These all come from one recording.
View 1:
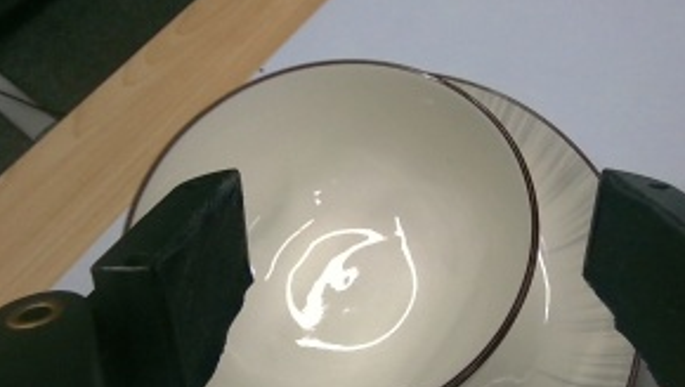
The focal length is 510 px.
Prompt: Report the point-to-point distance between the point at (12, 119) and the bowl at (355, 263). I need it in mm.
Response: 1394

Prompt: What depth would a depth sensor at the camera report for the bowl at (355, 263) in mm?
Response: 207

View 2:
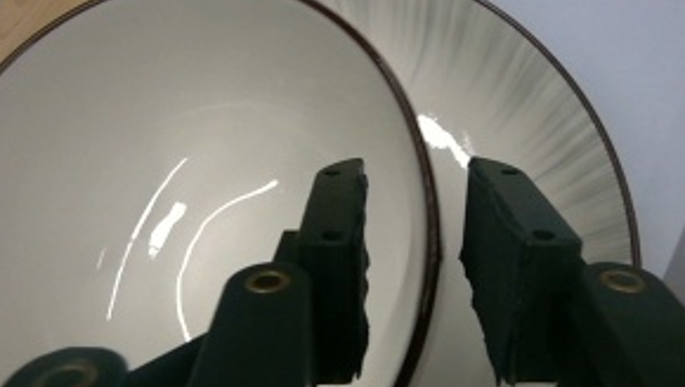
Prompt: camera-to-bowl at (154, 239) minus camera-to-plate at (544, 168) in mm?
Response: 35

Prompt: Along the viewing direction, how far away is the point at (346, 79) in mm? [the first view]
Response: 174

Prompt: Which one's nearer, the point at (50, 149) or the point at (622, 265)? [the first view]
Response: point at (622, 265)

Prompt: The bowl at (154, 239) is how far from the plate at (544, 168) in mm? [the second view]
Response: 118

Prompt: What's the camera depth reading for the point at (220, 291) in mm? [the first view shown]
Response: 96

